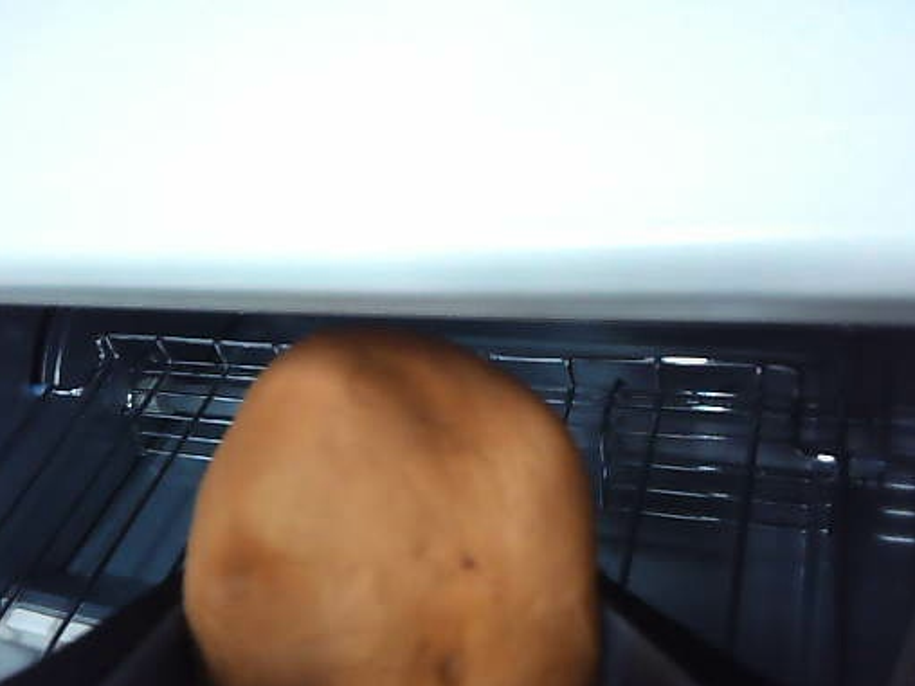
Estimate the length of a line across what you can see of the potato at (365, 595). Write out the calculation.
Actual span ~ 5.4 cm
Edges: (184, 597), (595, 594)
Span in pixels = sqrt((595 - 184)**2 + (597 - 594)**2) = 411 px
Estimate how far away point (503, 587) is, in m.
0.099
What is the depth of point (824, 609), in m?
0.237
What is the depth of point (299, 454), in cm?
9.7
